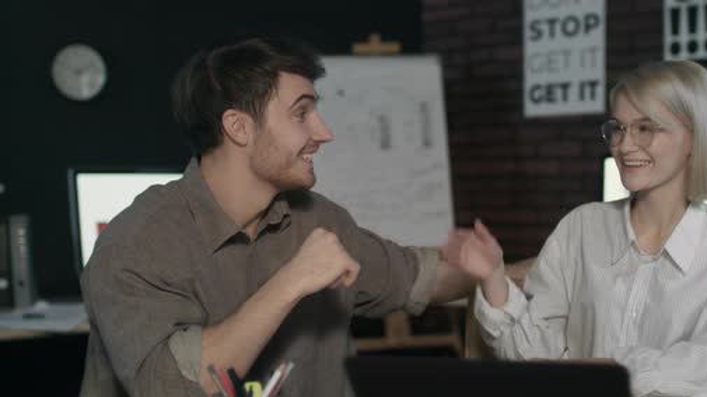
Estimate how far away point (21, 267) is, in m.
3.639
